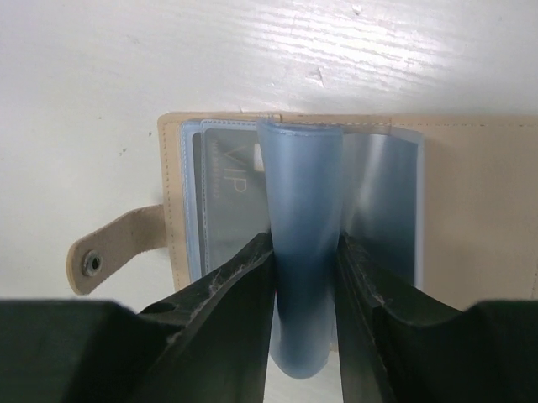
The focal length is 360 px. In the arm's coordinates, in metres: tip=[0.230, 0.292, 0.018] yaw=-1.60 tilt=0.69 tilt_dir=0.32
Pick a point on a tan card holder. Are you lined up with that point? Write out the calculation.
Tan card holder: at (495, 155)
Going straight down, the gripper lands at: (304, 244)
Error right in the image: about 0.070 m
Error up in the image: about 0.038 m
Image right, in the arm's axes = (cos(yaw), sin(yaw)) = (cos(-1.60), sin(-1.60)) = (-0.029, -1.000)
Image up, in the arm's axes = (-sin(yaw), cos(yaw)) = (1.000, -0.029)
Move = error right * image right + error up * image up = 0.070 * (-0.029, -1.000) + 0.038 * (1.000, -0.029) = (0.036, -0.071) m
Target = tip + move = (0.230, 0.292) + (0.036, -0.071) = (0.266, 0.221) m
Distance to move = sqrt(0.036^2 + (-0.071)^2) = 0.080 m
Lined up (within 0.02 m)? 0.080 >= 0.02, so no
